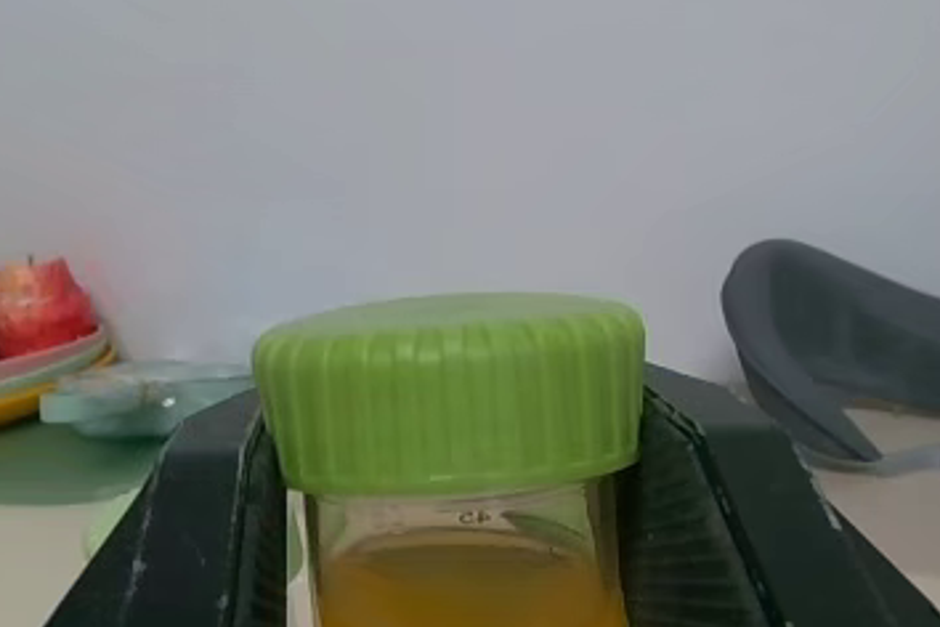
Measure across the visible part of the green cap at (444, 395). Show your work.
Actual span ≈ 3.0 cm
Edge pixels: (261, 395), (641, 395)
Span in the image = 641 - 261 = 380 px
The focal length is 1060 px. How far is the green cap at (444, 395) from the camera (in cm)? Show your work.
Distance from the camera = focal length × actual span / span in the image = 1060 × 3.0 / 380 = 8.4 cm
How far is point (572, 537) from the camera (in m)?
0.08
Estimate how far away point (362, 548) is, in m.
0.09
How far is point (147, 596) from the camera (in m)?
0.07
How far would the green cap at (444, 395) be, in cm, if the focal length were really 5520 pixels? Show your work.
Distance from the camera = focal length × actual span / span in the image = 5520 × 3.0 / 380 = 43.6 cm
